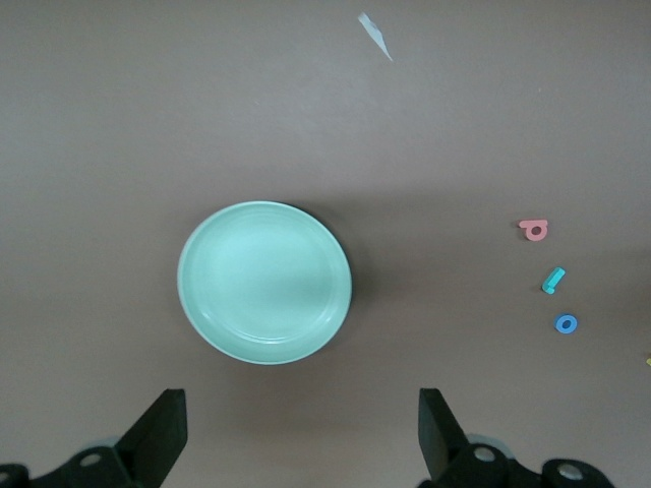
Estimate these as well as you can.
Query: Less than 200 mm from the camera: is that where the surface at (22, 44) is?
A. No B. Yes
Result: A.
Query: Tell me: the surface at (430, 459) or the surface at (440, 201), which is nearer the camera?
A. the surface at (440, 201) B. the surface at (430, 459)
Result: B.
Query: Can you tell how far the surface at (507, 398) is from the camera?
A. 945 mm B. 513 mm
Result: B.
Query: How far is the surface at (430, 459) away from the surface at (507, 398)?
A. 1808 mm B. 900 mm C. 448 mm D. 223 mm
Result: C.
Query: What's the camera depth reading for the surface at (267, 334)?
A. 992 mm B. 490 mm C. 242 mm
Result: B.
